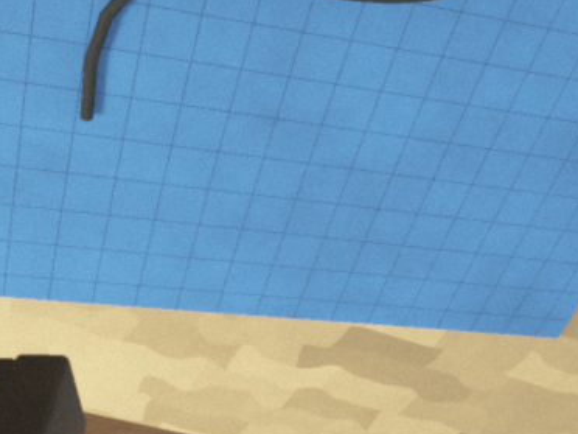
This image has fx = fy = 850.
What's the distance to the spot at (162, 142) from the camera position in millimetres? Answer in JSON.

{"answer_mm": 335}

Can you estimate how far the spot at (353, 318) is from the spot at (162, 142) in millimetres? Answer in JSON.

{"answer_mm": 142}

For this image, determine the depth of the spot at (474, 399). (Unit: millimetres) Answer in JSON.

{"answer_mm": 484}

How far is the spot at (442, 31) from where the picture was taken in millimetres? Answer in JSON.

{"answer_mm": 325}

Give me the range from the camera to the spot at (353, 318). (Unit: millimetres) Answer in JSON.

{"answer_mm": 420}

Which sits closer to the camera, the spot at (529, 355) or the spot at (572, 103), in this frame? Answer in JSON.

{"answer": "spot at (572, 103)"}

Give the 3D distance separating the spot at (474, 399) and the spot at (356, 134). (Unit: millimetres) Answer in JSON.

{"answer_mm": 207}

